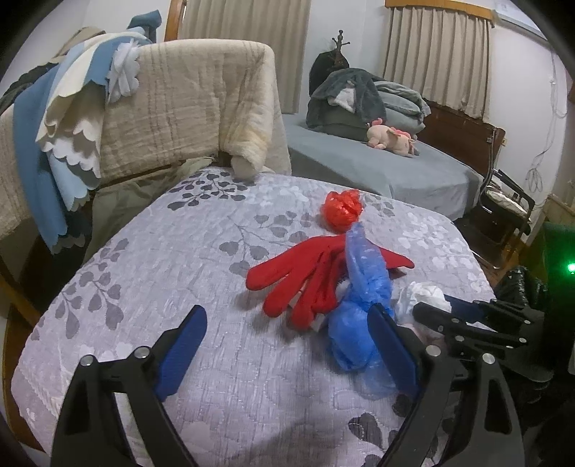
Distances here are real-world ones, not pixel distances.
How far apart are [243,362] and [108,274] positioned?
0.184 m

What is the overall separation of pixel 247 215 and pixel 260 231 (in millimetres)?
42

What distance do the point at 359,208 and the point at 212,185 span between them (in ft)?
0.844

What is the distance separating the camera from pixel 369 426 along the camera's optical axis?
0.113 metres

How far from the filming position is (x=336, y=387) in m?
0.140

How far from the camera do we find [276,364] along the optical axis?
0.504 feet

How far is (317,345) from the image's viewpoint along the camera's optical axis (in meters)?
0.170

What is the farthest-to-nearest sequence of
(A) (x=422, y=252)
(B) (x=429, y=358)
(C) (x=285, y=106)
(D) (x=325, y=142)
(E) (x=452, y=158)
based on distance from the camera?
(C) (x=285, y=106), (E) (x=452, y=158), (D) (x=325, y=142), (A) (x=422, y=252), (B) (x=429, y=358)

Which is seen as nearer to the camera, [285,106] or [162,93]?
[162,93]

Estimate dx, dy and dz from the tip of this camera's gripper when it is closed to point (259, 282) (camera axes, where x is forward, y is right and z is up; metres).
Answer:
(0.039, -0.021, 0.005)

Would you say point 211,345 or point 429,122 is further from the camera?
point 429,122

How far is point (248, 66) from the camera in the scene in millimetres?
336

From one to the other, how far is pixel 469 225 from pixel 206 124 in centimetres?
219.8

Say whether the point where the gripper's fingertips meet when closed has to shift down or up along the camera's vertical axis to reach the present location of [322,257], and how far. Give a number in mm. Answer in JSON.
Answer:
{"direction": "up", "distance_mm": 25}

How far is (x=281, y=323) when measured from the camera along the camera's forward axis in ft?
0.604

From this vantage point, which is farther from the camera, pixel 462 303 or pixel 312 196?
pixel 312 196

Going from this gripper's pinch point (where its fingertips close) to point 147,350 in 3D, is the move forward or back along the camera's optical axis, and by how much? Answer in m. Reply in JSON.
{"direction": "back", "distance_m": 0.063}

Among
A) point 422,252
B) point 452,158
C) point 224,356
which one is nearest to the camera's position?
point 224,356

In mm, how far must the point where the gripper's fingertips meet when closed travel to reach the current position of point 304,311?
28

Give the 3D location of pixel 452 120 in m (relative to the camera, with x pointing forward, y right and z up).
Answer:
(1.571, 1.793, 1.346)

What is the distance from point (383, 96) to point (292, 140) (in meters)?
0.807

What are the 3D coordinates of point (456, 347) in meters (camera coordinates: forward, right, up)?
(0.095, 0.106, -0.064)

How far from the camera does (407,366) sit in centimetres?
6.7

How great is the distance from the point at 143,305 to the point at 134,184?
5.844 feet

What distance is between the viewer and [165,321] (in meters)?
0.166

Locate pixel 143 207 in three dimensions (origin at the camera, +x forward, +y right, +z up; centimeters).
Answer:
(120.7, -93.7, 24.5)

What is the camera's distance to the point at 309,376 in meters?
0.147
